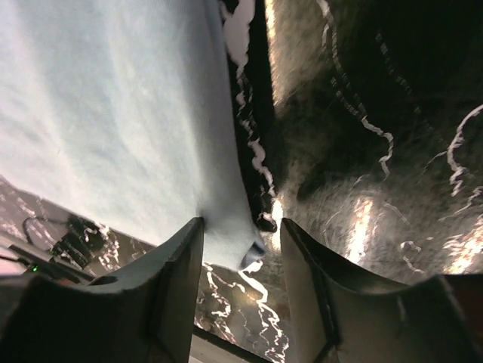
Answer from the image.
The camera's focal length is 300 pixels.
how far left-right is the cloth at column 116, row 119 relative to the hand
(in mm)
58 mm left or so.
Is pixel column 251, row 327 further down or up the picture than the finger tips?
In the picture, pixel column 251, row 327 appears further down.
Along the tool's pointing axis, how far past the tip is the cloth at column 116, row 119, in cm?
I'd say 3.1 cm.
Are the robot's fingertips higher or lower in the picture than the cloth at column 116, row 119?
In the picture, the robot's fingertips appear lower than the cloth at column 116, row 119.
